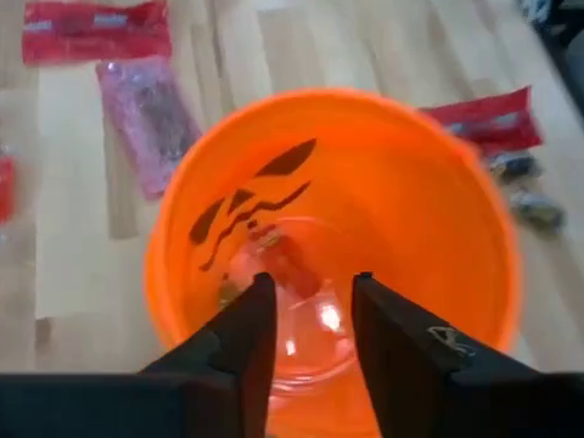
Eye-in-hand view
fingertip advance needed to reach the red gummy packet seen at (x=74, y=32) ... 0.25 meters
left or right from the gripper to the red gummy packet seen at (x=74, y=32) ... Left
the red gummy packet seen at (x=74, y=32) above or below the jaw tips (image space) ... Above
